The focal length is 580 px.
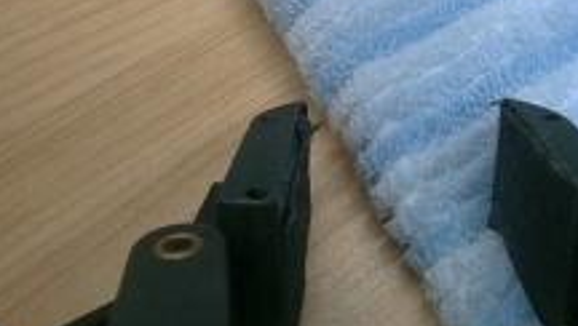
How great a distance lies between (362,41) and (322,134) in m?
0.021

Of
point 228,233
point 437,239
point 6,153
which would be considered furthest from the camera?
point 6,153

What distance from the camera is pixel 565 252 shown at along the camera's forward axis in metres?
0.070

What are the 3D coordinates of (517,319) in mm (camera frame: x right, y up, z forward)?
(34, -23, 86)

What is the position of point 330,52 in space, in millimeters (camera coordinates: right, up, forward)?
(9, 23, 117)

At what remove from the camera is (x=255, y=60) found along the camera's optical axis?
0.431ft

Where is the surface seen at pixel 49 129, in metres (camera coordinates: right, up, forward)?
(-0.050, 0.007, 0.126)

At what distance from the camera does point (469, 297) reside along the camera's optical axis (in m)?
0.096

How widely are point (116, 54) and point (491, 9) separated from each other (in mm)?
83

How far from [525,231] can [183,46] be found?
87 millimetres

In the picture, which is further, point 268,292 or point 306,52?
point 306,52

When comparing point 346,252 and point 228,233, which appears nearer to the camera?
point 228,233

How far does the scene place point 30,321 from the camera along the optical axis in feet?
0.355

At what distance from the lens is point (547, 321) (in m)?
0.076

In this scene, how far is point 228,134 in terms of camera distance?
12.3 cm

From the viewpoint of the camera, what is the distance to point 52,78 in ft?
0.432

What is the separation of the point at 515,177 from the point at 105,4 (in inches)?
4.10

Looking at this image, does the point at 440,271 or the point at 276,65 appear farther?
the point at 276,65

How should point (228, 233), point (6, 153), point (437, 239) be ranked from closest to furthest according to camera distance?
point (228, 233) → point (437, 239) → point (6, 153)

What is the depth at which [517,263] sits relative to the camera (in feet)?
0.276

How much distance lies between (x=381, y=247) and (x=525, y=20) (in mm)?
56

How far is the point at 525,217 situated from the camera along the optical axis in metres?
0.080

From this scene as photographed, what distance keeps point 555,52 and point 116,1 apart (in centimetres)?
10.1
